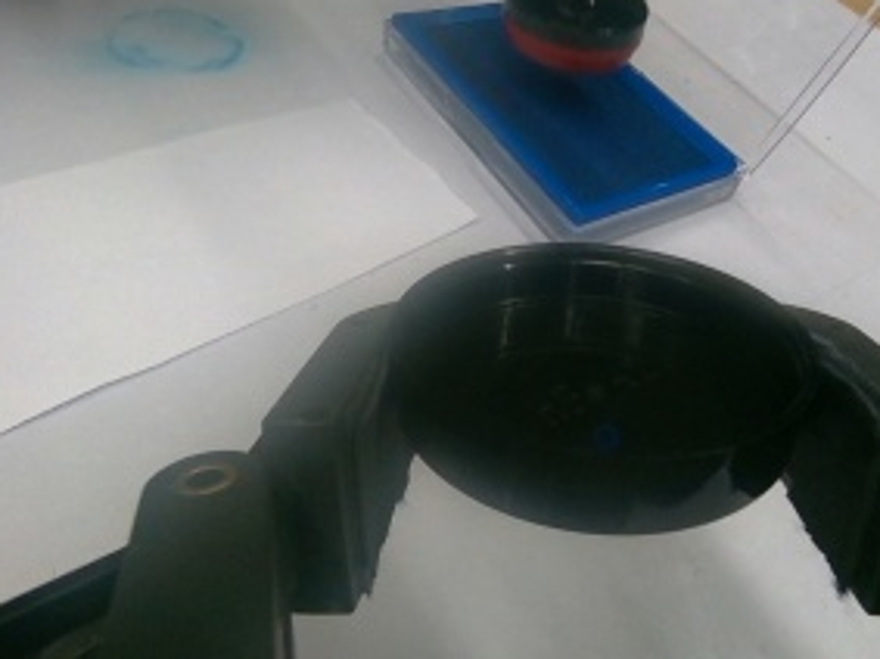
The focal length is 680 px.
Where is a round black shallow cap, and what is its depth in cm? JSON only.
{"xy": [604, 374], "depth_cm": 12.3}
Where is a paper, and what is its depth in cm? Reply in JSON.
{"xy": [82, 268], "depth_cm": 18.9}
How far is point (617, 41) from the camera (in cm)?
23.4
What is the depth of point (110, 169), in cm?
21.5
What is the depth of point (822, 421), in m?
0.089
